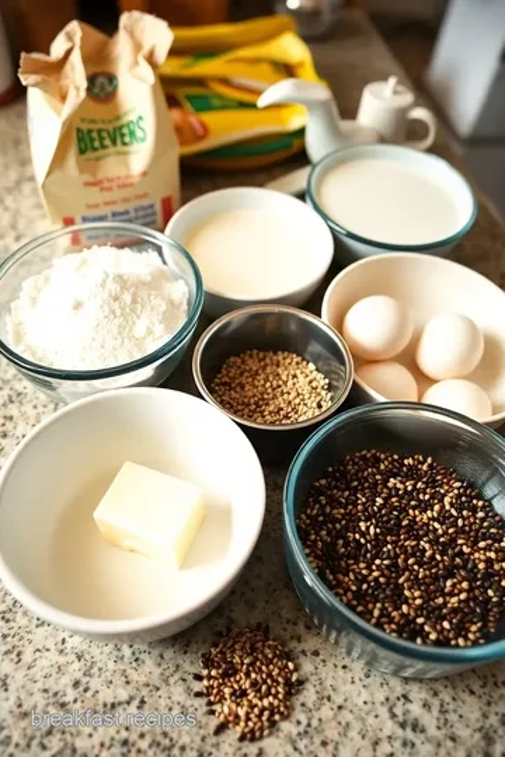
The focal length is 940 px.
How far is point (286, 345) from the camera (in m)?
0.835
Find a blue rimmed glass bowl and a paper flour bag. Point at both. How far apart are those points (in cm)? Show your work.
Blue rimmed glass bowl: pixel (408, 160), depth ≈ 95.5 cm
Paper flour bag: pixel (104, 124), depth ≈ 84.1 cm
Difference in the image plane ≈ 29.1 cm
Depth difference = 95.5 − 84.1 = 11.4 cm
Distance = √(difference in the image plane² + depth difference²) = √(29.1² + 11.4²) = 31.3 cm
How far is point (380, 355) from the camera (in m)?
0.805
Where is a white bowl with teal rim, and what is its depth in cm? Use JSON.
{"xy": [392, 202], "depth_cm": 91.9}
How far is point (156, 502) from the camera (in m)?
0.701
